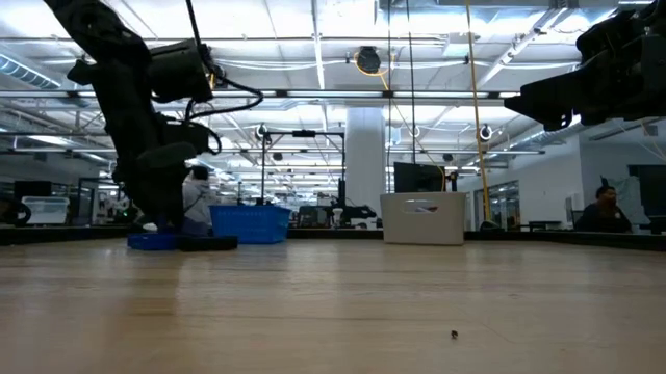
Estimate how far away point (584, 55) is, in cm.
41.7
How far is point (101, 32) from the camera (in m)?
0.39
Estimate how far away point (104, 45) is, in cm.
39.6
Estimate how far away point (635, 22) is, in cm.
35.2
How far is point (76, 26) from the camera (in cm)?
38.2
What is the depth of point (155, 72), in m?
0.40
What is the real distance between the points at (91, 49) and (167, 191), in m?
0.19
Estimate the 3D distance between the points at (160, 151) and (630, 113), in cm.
51.7
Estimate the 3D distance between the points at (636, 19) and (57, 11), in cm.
63.2
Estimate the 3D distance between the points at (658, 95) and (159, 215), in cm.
56.7
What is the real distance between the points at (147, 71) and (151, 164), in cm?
13.7
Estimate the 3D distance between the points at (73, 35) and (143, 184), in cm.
19.1
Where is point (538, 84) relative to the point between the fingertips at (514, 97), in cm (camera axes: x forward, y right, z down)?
-3.1, 1.0, -0.6
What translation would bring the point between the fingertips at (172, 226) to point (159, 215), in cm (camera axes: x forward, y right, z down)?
2.2, -2.8, -1.3
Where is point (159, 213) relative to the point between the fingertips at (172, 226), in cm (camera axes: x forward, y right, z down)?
2.3, -2.8, -1.6
